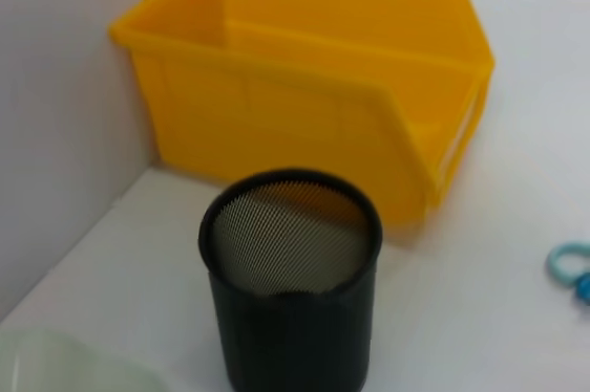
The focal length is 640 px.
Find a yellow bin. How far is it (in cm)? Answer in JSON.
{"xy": [387, 34], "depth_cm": 46.0}
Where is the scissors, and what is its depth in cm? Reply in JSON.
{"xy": [572, 280], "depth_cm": 37.8}
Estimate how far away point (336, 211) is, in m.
0.322
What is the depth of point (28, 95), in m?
0.364
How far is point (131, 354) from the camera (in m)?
0.371
